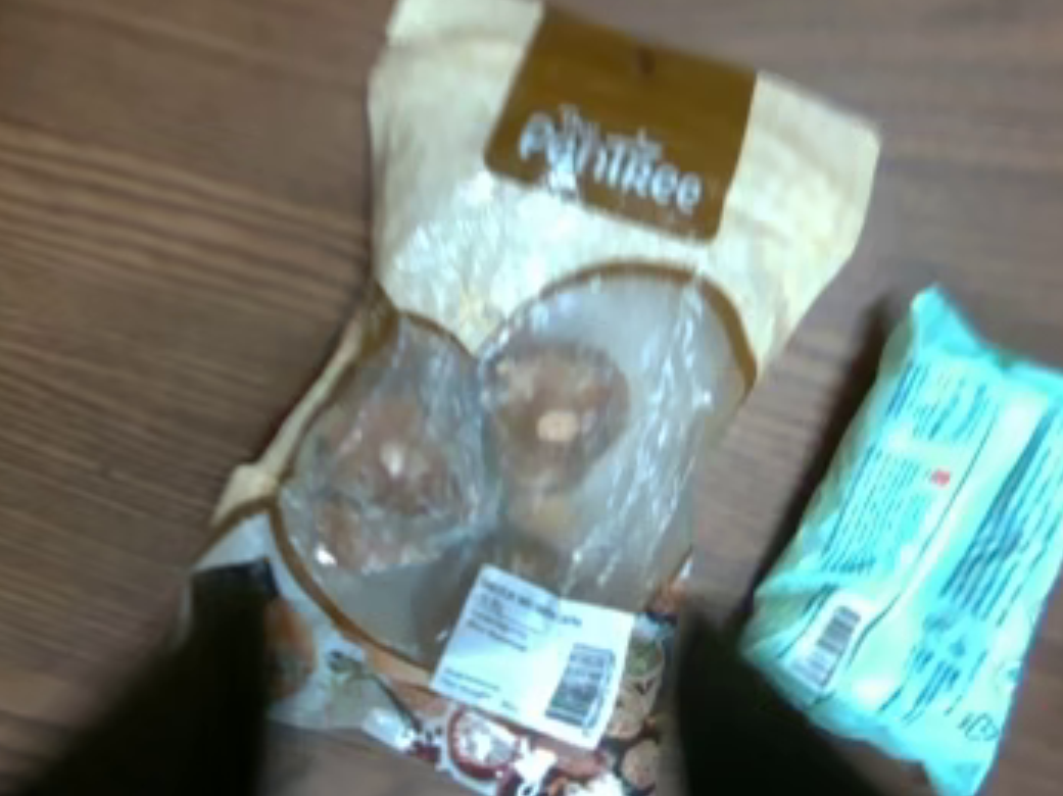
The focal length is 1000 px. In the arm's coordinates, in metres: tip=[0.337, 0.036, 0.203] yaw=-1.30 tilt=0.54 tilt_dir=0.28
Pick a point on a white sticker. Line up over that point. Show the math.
White sticker: pixel (531, 665)
Going straight down, the gripper lands at: (458, 457)
Error right in the picture ≈ 0.021 m
Error up in the picture ≈ -0.055 m
Picture right, in the arm's axes = (cos(yaw), sin(yaw)) = (cos(-1.30), sin(-1.30)) = (0.267, -0.964)
Picture up, in the arm's axes = (-sin(yaw), cos(yaw)) = (0.964, 0.267)
Move = error right · picture right + error up · picture up = 0.021 · (0.267, -0.964) + (-0.055) · (0.964, 0.267) = (-0.047, -0.035) m
Target = tip + move = (0.337, 0.036) + (-0.047, -0.035) = (0.290, 0.001) m
Distance to move = √((-0.047)² + (-0.035)²) = 0.059 m
Lined up to begin with (within 0.02 m)? 0.059 ≥ 0.02, so no
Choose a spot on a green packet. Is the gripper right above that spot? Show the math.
Green packet: pixel (994, 448)
Going straight down, the gripper lands at: (458, 457)
Error right in the picture ≈ 0.150 m
Error up in the picture ≈ 0.005 m
Picture right, in the arm's axes = (cos(yaw), sin(yaw)) = (cos(-1.30), sin(-1.30)) = (0.267, -0.964)
Picture up, in the arm's axes = (-sin(yaw), cos(yaw)) = (0.964, 0.267)
Move = error right · picture right + error up · picture up = 0.150 · (0.267, -0.964) + 0.005 · (0.964, 0.267) = (0.045, -0.143) m
Target = tip + move = (0.337, 0.036) + (0.045, -0.143) = (0.382, -0.107) m
Distance to move = √(0.045² + (-0.143)²) = 0.150 m
Lined up (within 0.02 m)? 0.150 ≥ 0.02, so no
